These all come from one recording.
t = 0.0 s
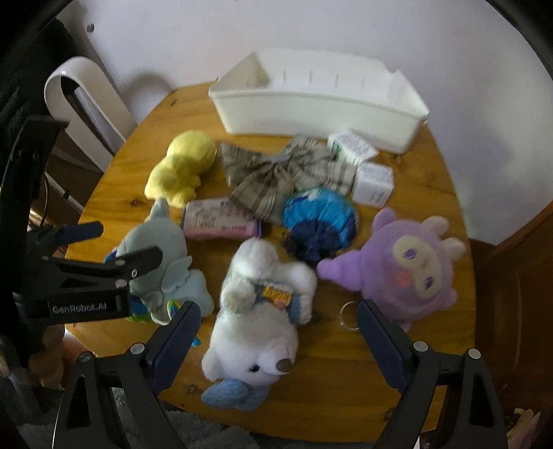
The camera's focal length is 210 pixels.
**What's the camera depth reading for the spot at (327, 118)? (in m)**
Depth: 0.281 m.

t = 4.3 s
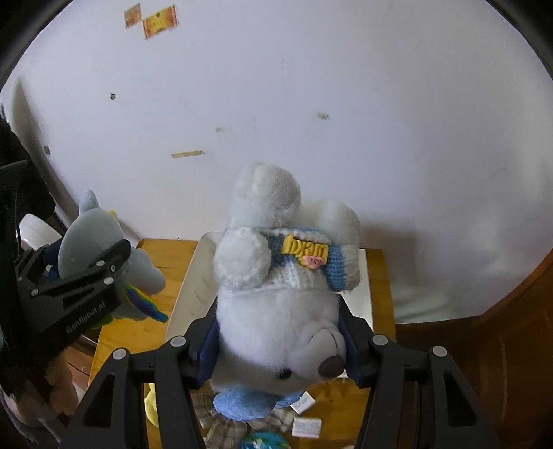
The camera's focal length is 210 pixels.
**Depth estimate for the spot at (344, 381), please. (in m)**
0.297 m.

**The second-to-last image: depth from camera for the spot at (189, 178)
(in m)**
The depth is 0.262 m.

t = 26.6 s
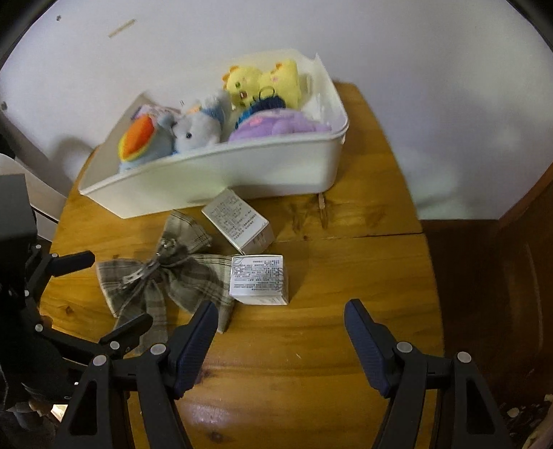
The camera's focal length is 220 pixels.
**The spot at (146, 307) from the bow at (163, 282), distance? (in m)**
I'd say 0.031 m.

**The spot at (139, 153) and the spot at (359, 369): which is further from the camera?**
Probably the spot at (139, 153).

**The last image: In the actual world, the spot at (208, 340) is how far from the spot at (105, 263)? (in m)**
About 0.162 m.

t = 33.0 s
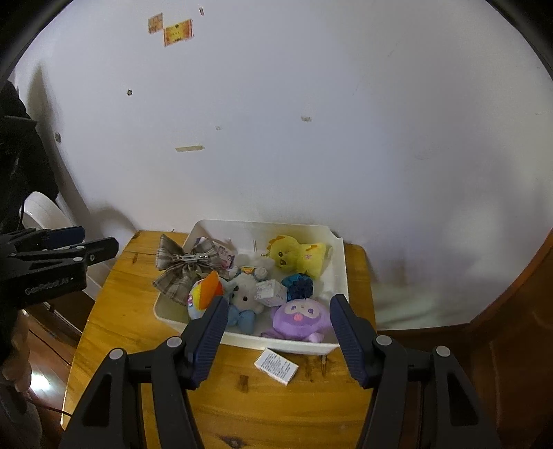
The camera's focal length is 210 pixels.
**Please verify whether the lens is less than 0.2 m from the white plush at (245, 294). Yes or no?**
No

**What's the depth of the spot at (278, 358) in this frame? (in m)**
Approximately 0.281 m.

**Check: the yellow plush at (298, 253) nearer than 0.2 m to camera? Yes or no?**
No

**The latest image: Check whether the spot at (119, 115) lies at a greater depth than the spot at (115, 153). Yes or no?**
No

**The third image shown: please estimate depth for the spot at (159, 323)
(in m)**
I'd say 0.173 m.

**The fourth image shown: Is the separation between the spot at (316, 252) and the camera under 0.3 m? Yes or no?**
No

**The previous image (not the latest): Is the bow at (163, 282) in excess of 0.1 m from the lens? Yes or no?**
Yes

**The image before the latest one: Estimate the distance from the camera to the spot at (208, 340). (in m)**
Depth: 0.091 m.

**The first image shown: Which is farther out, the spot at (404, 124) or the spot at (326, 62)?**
The spot at (326, 62), by depth.

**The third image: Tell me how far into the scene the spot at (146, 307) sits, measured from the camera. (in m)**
Depth: 0.178 m.

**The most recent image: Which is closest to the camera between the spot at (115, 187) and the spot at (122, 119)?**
The closer one is the spot at (122, 119).

